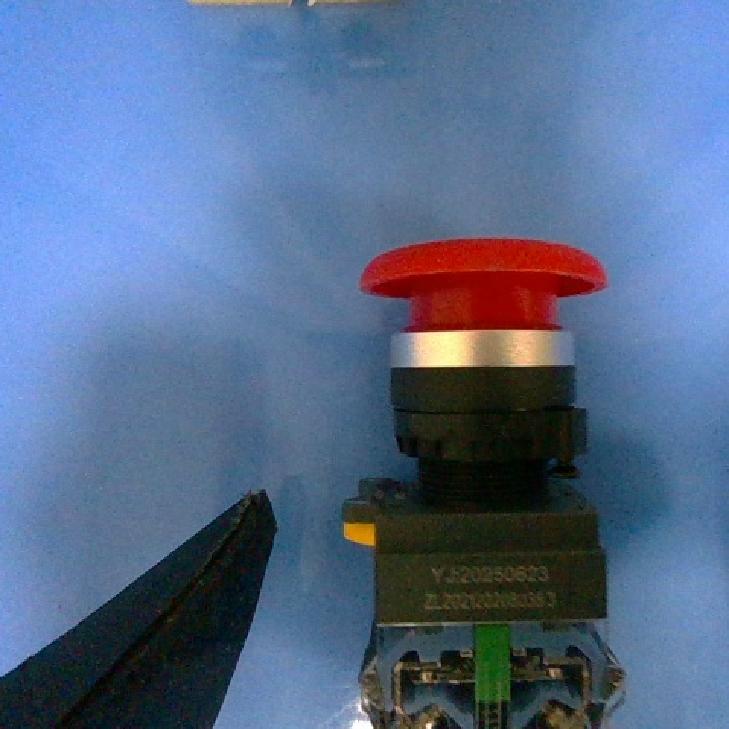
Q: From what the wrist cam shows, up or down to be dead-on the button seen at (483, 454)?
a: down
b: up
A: b: up
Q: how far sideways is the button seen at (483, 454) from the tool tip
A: 0.005 m left
